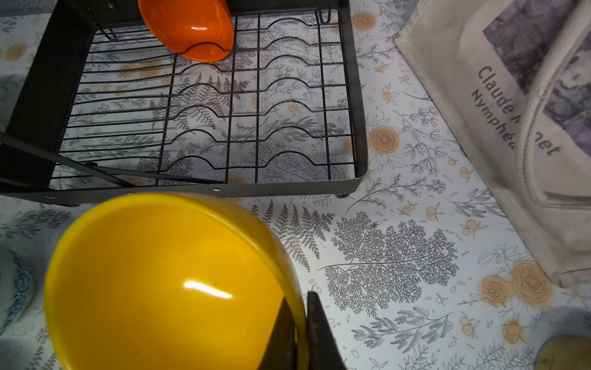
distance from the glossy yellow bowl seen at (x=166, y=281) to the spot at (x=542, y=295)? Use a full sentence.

The Euclidean distance from the glossy yellow bowl seen at (x=166, y=281) to the spot at (x=542, y=295) measures 36.7 centimeters.

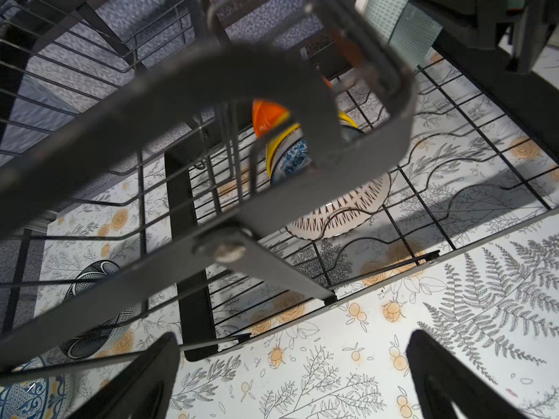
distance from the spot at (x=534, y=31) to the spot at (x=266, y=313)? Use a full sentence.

The Euclidean distance from the spot at (x=534, y=31) to the spot at (x=266, y=313) measures 30.7 centimeters.

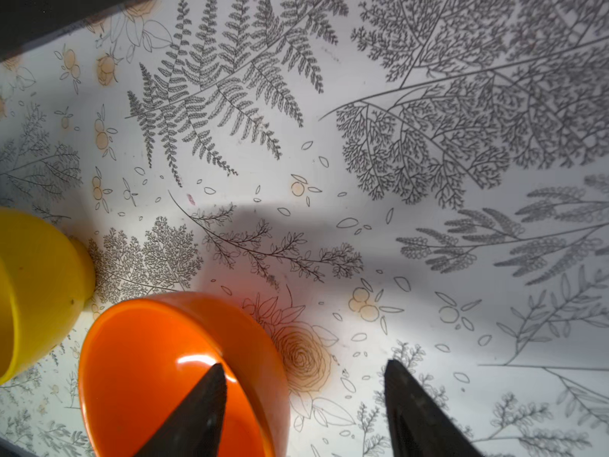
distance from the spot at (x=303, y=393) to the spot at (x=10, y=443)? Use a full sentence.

The Euclidean distance from the spot at (x=303, y=393) to the spot at (x=10, y=443) measures 39.6 centimeters.

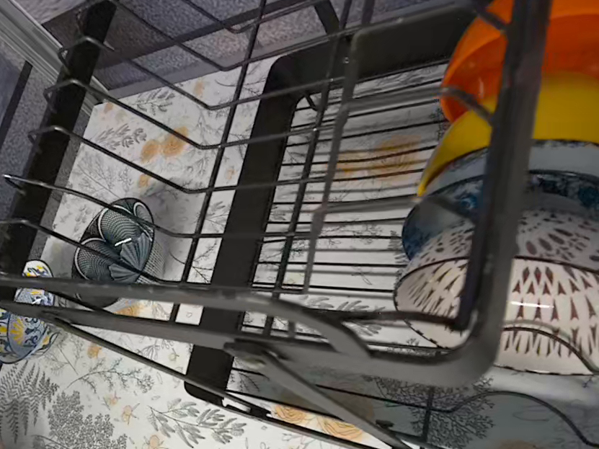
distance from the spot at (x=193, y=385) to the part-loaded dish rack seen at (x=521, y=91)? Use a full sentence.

The Euclidean distance from the spot at (x=193, y=385) to the part-loaded dish rack seen at (x=521, y=91) measures 27.5 centimeters.

